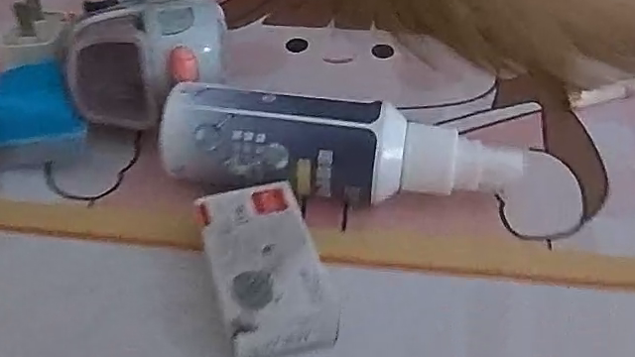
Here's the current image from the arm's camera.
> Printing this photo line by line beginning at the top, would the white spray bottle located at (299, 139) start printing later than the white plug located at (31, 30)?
yes
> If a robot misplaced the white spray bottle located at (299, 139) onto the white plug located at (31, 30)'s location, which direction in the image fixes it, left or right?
right
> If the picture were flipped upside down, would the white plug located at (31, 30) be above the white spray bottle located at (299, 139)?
no
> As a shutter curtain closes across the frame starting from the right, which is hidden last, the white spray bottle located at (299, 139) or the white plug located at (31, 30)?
the white plug
